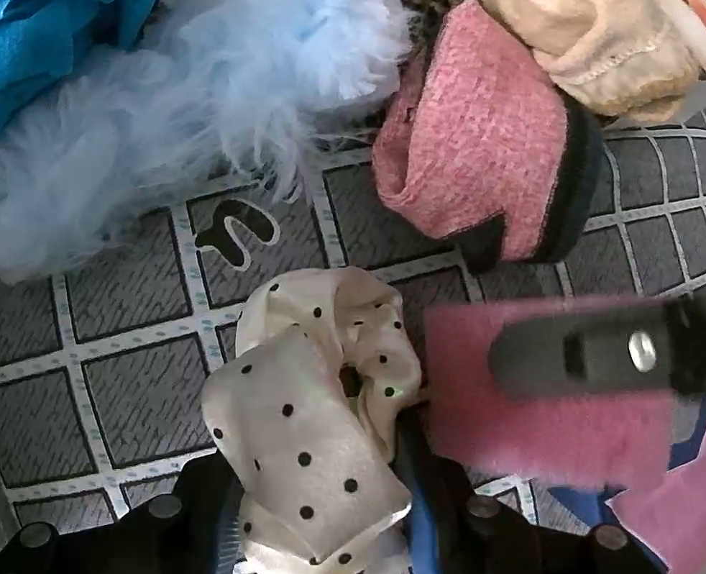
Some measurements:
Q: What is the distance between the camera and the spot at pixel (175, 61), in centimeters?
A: 9.0
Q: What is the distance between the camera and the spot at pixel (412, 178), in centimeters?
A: 10.4
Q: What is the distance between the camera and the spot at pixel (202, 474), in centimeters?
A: 8.6
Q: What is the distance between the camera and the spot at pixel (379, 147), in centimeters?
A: 11.4
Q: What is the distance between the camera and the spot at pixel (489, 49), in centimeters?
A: 10.3
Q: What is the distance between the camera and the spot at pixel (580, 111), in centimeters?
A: 10.7
